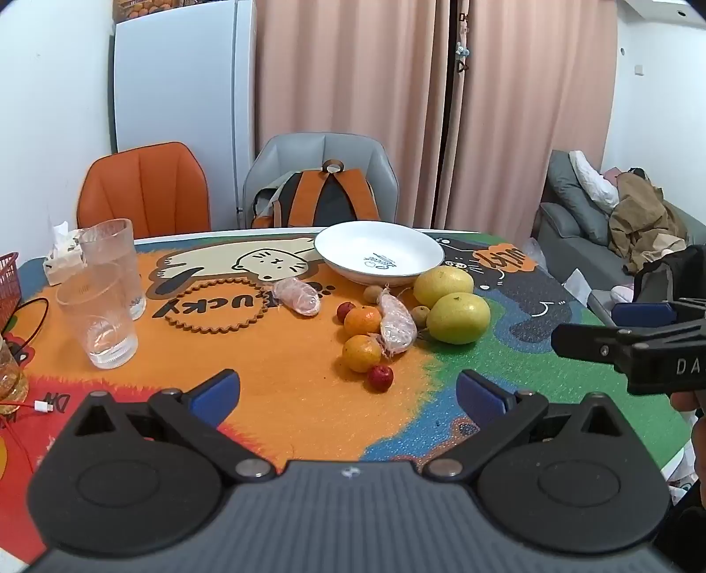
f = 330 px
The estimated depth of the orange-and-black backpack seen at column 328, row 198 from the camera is 35.8 inches.
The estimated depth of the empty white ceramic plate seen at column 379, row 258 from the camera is 22.1 inches.
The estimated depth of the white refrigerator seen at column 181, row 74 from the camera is 34.5 inches.
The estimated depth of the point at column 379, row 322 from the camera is 14.7 inches.
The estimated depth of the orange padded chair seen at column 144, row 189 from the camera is 37.7 inches.
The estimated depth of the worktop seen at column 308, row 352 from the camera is 14.3 inches.
